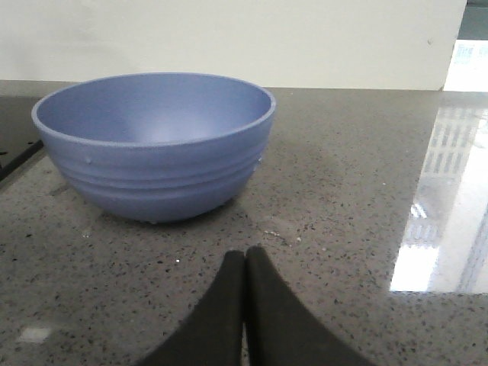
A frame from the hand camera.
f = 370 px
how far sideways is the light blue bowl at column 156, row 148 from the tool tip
left 1.7 in
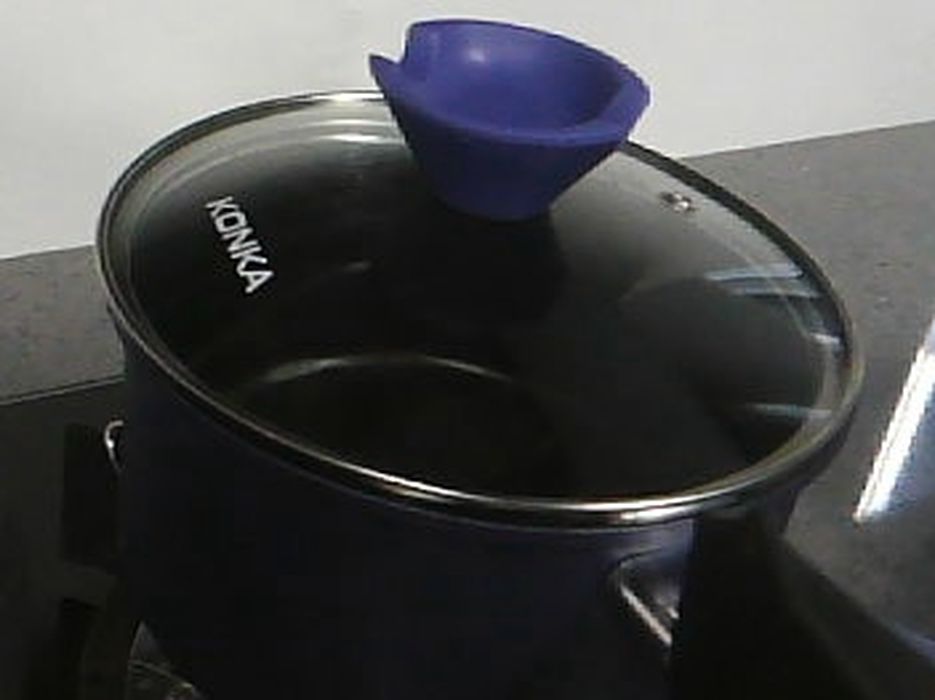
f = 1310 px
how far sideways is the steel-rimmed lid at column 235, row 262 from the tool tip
left 1.0 in
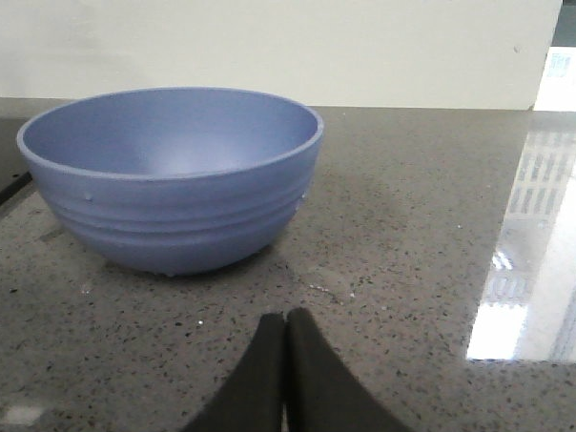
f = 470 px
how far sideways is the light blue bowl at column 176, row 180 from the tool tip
left 1.6 in
